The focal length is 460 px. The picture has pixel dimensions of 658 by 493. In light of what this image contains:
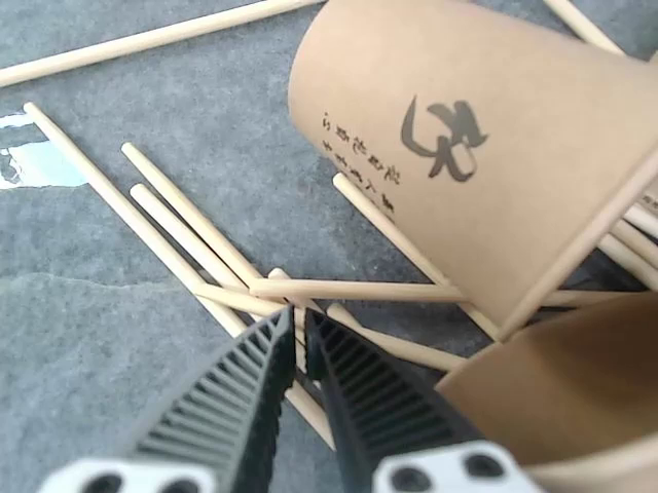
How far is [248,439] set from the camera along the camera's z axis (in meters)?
0.078

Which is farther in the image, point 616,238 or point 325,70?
point 616,238

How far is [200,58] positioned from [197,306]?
0.304 ft

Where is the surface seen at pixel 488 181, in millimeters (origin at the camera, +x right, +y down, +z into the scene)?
(30, -12, 86)

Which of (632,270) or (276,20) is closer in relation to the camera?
(632,270)

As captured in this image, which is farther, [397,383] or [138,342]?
[138,342]

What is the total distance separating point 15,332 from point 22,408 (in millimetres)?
24

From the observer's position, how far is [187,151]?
0.536 feet

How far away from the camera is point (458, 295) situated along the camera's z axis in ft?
0.480

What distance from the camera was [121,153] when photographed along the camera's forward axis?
164 mm

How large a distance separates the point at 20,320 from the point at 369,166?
0.123 meters

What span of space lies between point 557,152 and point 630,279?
9.6 cm

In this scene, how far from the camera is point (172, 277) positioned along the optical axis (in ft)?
0.498

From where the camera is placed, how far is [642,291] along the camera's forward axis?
5.84 inches

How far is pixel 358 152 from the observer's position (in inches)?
4.26

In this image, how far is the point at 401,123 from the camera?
3.82 inches

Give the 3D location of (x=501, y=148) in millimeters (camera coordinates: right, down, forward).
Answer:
(31, -18, 85)
